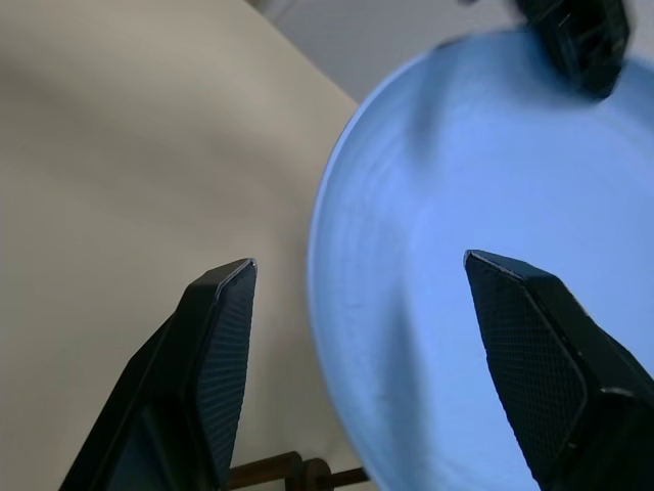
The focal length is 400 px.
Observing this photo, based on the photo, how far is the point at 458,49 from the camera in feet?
0.450

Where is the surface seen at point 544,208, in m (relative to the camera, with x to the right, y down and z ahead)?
(0.084, -0.014, 0.151)

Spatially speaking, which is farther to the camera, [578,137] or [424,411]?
[578,137]

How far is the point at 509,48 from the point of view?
0.483ft

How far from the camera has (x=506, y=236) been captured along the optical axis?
5.61 inches

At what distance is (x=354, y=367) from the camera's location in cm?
11.1

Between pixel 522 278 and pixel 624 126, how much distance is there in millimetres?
128

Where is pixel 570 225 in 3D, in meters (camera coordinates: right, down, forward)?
(0.095, -0.007, 0.153)

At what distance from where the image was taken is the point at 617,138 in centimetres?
15.9

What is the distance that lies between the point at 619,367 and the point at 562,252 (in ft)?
0.327

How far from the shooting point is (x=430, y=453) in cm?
10.7

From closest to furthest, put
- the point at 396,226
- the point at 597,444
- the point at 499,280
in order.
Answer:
the point at 597,444 → the point at 499,280 → the point at 396,226

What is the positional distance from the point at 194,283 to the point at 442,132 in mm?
105

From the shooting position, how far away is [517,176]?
15.1cm

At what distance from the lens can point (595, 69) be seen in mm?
156

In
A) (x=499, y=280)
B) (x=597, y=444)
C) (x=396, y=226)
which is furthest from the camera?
(x=396, y=226)

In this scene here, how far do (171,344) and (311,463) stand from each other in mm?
198

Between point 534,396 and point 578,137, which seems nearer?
point 534,396

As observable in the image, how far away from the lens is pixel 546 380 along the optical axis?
68 mm

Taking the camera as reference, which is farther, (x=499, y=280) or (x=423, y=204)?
(x=423, y=204)

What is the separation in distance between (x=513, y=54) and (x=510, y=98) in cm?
1.6

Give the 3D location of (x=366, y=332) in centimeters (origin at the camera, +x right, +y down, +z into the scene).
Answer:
(1.3, 2.5, 11.6)
